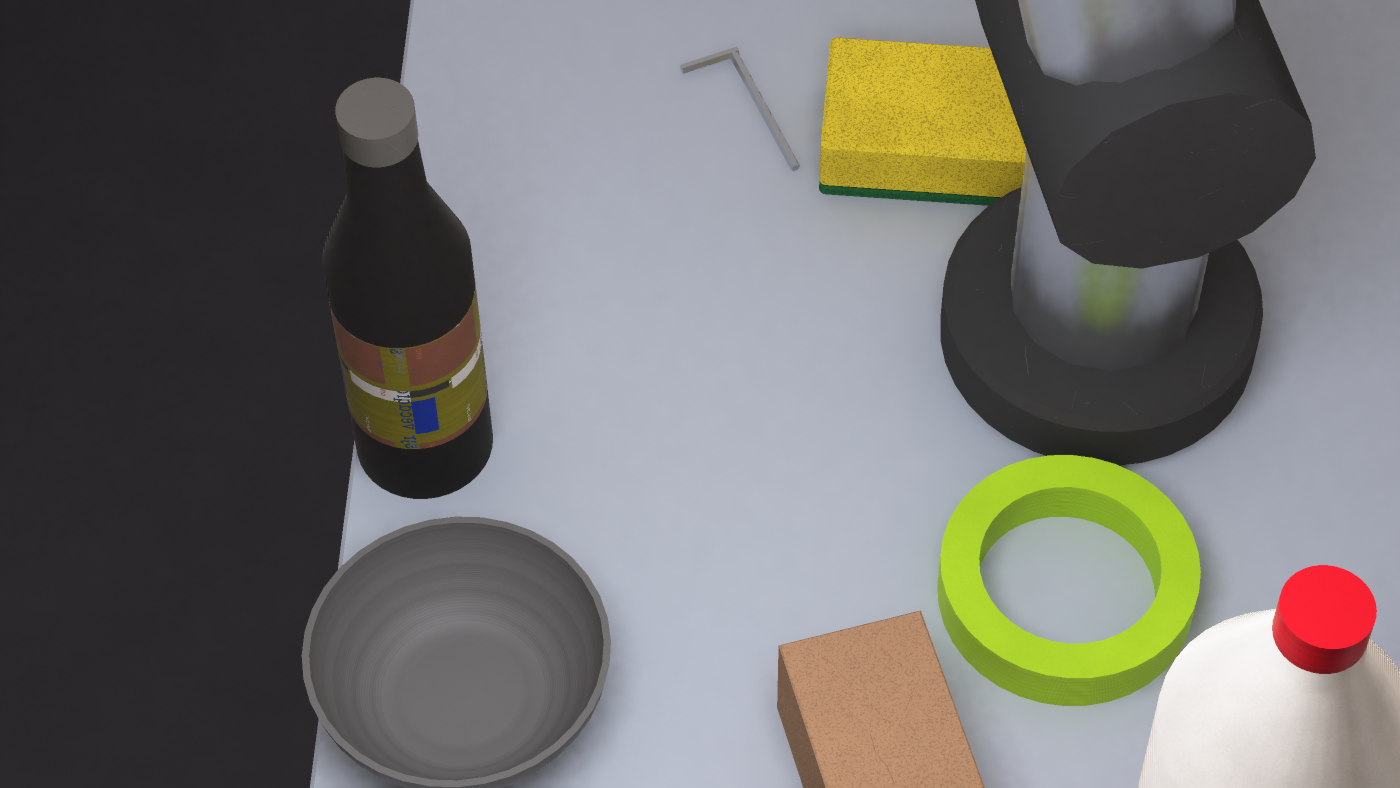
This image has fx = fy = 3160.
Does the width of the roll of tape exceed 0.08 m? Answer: yes
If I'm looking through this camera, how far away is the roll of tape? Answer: 1.35 m
